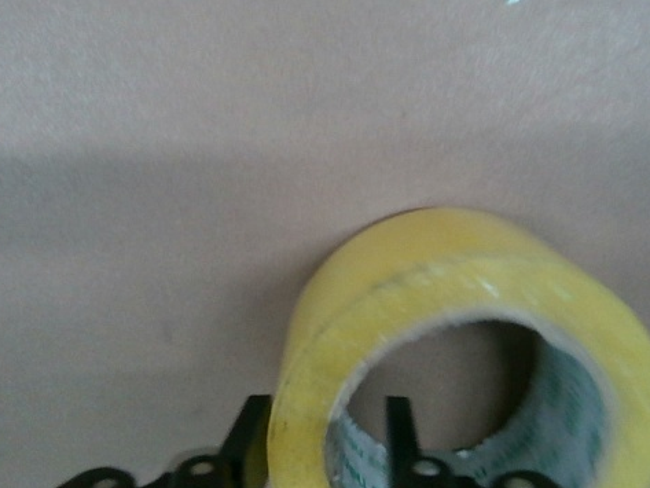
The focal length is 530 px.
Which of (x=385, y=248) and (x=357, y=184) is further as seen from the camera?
(x=357, y=184)

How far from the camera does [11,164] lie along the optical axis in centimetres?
16.9

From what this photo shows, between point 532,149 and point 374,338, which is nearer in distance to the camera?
point 374,338

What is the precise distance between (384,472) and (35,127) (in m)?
0.153

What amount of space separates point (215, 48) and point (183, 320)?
8.7 centimetres

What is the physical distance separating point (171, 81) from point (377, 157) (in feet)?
0.218

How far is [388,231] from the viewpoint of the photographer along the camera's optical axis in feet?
0.525

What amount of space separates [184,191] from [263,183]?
2.5 cm

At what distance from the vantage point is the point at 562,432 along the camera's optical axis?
158 mm

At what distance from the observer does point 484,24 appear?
0.159 meters

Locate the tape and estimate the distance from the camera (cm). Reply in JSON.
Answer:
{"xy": [467, 281], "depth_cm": 12.3}

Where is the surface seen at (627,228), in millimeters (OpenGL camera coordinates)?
(102, 5, -172)

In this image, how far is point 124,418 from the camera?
0.615ft

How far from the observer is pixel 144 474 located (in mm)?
192

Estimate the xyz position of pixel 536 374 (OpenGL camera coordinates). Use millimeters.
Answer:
(73, -45, -180)

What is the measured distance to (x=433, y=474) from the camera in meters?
0.114

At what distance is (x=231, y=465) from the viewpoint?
0.124 m

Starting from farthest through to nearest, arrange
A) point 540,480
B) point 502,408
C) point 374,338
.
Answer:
1. point 502,408
2. point 374,338
3. point 540,480
